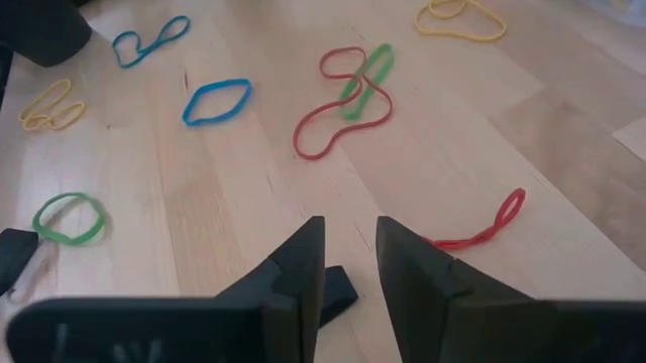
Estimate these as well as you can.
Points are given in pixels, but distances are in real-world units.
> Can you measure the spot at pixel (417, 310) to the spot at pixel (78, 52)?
approx. 52.3 centimeters
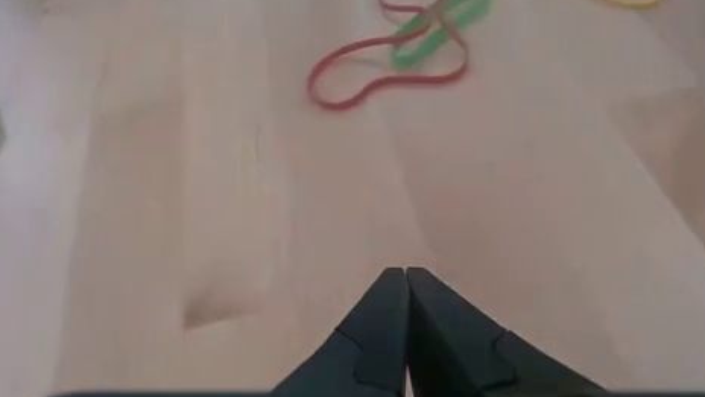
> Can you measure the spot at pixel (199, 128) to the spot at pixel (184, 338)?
approx. 10.9 centimeters
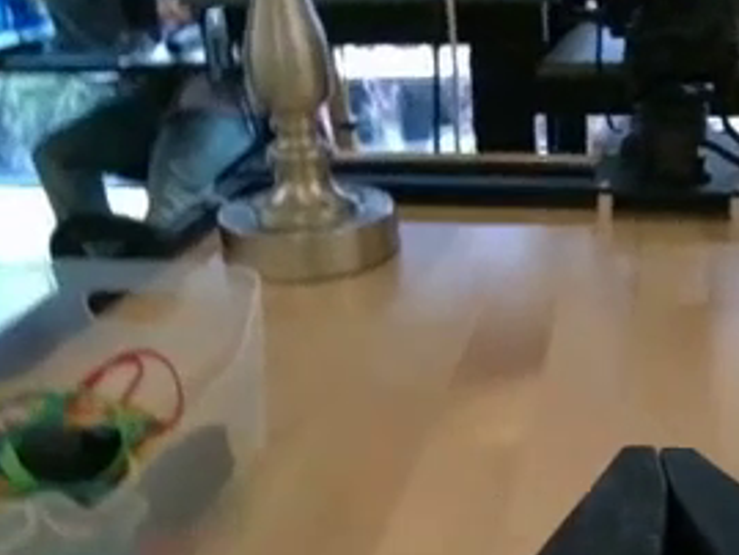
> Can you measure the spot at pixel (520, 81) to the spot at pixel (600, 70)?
approx. 10.3 centimeters
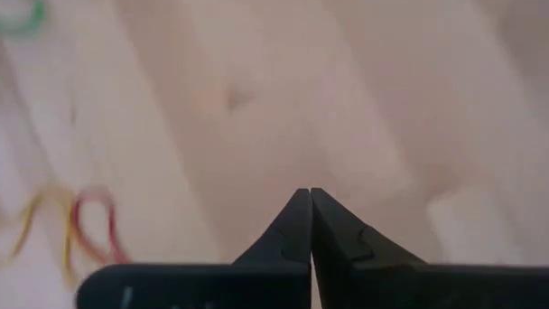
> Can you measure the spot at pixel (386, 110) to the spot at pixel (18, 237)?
approx. 28.3 centimeters
